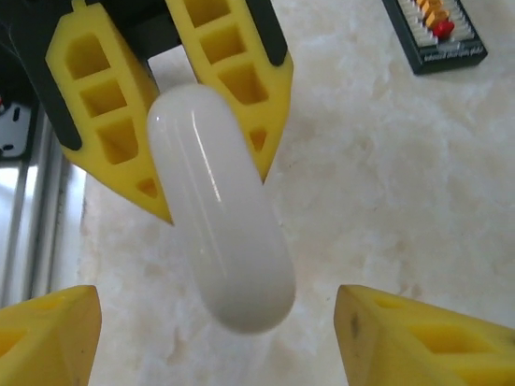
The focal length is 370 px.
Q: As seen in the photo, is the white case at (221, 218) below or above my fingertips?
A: Above
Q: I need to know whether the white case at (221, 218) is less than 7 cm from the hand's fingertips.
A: Yes
